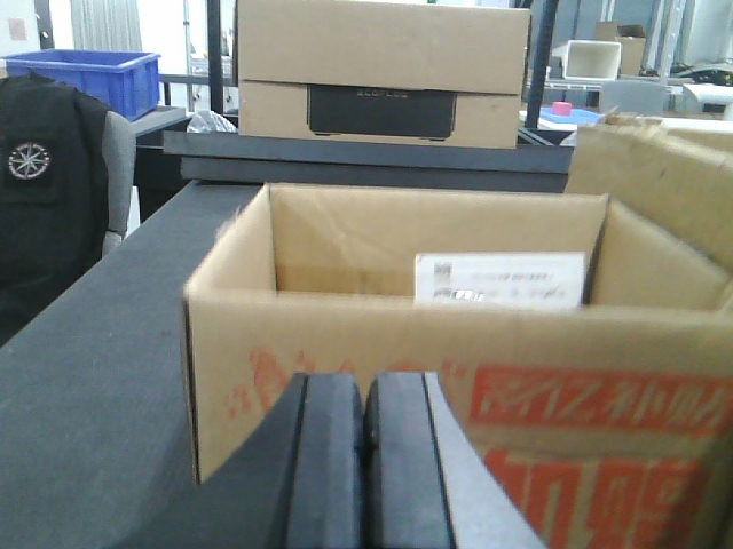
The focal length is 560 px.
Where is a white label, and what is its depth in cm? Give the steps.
Position in the image: (499, 281)
Opposite edges: (415, 280), (585, 280)
Apparent span = 585 - 415 = 170 px
True span: about 10.2 cm
Distance = focal length * true span / apparent span = 560 * 10.2 / 170 = 33.6 cm
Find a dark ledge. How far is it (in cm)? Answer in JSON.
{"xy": [367, 160], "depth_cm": 93.8}
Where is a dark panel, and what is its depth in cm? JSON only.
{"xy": [383, 112], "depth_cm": 95.2}
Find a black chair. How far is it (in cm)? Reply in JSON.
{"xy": [52, 173], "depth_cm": 109.6}
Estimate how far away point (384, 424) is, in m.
0.086
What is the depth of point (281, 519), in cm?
6.6
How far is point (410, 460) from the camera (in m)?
0.079
